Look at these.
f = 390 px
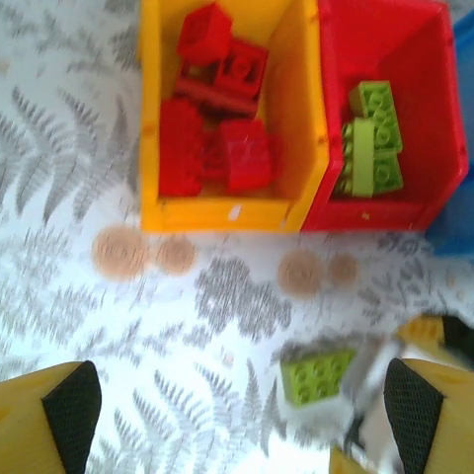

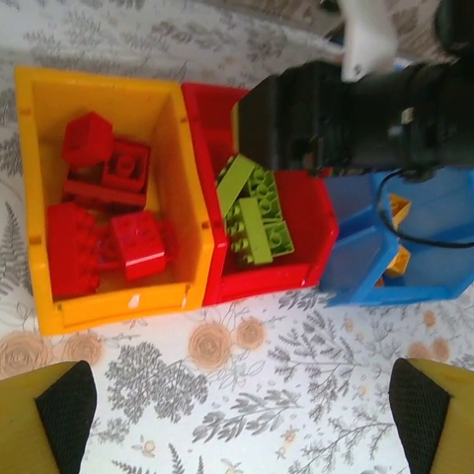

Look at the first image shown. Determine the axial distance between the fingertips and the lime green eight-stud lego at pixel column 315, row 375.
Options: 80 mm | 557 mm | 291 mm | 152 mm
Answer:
152 mm
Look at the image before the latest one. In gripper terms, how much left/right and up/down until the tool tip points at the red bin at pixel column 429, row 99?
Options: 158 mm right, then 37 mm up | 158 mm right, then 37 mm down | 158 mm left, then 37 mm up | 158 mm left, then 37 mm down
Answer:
158 mm right, then 37 mm up
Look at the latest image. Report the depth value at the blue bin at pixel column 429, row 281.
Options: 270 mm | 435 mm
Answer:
435 mm
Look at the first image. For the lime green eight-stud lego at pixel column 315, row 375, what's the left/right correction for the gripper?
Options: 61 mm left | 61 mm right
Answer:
61 mm right
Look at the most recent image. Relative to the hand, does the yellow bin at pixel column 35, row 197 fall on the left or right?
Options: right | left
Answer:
left
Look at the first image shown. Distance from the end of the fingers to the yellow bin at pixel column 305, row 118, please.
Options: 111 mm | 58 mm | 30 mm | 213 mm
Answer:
213 mm
